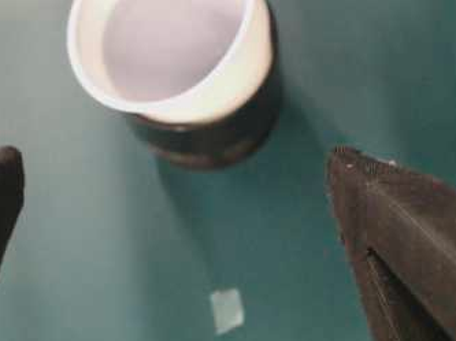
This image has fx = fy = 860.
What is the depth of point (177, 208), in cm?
38.3
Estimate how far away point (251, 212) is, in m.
0.378
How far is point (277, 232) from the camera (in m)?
0.374
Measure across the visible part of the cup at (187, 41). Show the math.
Real size ~ 7.5 cm
Edge pixels: (78, 81), (269, 13)
Size in pixels = sqrt((269 - 78)**2 + (81 - 13)**2) = 203 px
